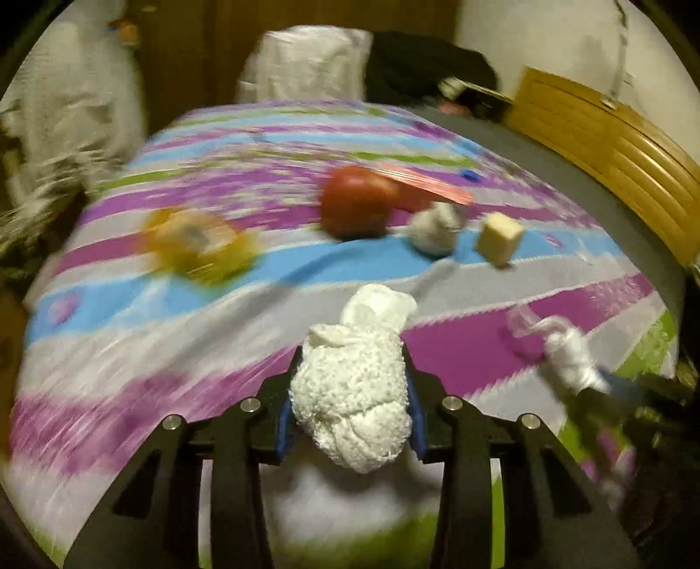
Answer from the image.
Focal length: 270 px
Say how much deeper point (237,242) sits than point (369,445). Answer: 0.127 metres.
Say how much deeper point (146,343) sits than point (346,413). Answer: 0.061 metres.
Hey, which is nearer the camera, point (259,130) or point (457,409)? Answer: Point (457,409).
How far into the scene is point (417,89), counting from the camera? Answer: 1.314 metres.
